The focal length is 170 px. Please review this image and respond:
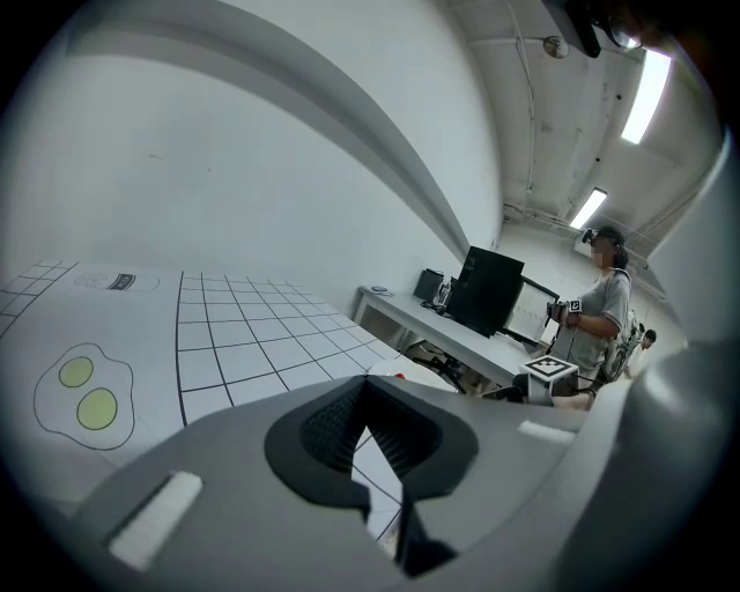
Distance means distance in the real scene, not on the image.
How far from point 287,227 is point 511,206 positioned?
441.5cm

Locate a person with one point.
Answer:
(601, 311)

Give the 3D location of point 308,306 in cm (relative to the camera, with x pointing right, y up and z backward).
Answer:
(-16.2, -3.3, -44.9)

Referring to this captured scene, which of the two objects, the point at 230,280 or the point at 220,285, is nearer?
the point at 220,285

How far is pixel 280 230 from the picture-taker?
22.12 inches

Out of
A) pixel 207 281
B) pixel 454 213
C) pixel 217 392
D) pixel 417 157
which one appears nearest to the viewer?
pixel 217 392

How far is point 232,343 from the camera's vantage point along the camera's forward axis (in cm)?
21.4

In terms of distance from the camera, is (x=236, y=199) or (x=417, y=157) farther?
(x=417, y=157)

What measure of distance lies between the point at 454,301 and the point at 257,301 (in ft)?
3.505

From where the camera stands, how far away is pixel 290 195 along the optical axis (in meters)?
0.535

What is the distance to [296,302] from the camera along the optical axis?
0.446m

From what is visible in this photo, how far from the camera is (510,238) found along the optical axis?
11.406 feet

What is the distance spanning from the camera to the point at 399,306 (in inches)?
35.18

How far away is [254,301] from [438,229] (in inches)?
60.23

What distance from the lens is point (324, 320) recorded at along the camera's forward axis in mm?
408

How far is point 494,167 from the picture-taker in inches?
67.87

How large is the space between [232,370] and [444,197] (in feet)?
4.285

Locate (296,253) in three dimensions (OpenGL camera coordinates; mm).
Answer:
(-284, 160, -645)
